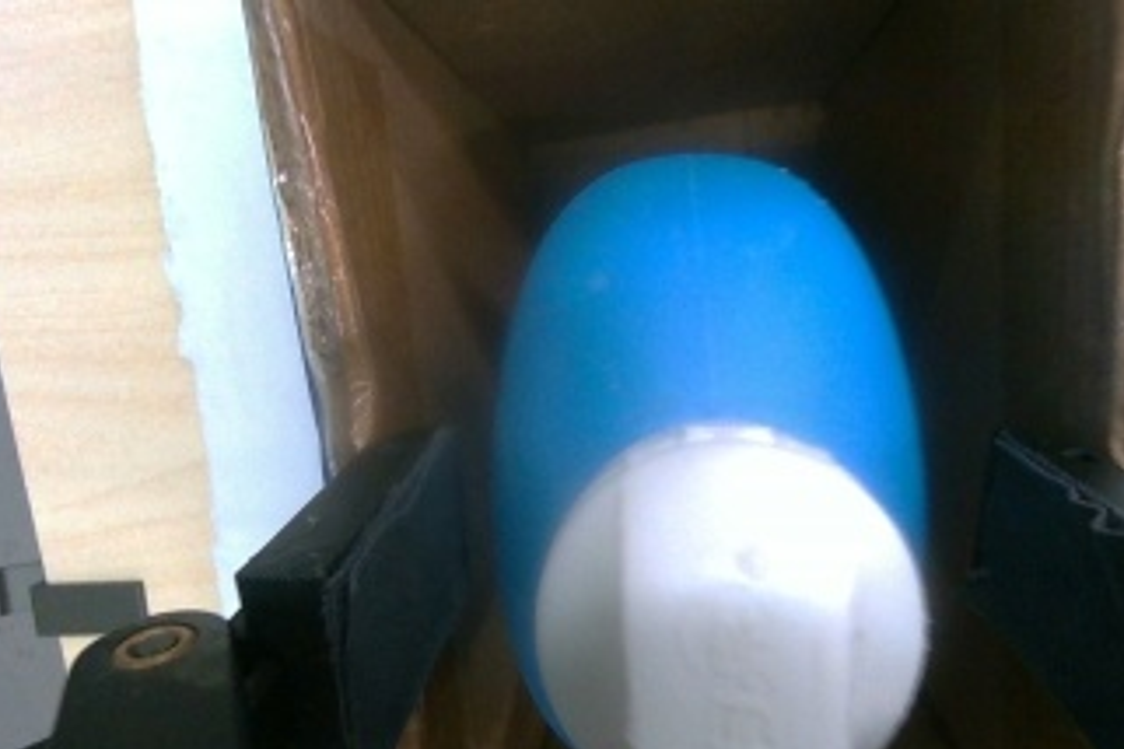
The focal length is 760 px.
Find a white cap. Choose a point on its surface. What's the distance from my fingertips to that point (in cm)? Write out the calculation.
Where the fingertips would meet: pixel (710, 471), depth ≈ 11.4 cm
White cap: pixel (733, 621), depth ≈ 5.5 cm
Forward = object depth - fingertip depth = 5.5 - 11.4 = -5.9 cm
Right of the fingertips ≈ -0.3 cm
Down from the fingertips ≈ 0.7 cm
Distance = √(forward² + right² + down²) = √((-5.9)² + (-0.3)² + 0.7²) = 5.9 cm
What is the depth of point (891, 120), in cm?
15.6
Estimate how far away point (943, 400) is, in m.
0.12
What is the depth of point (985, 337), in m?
0.12
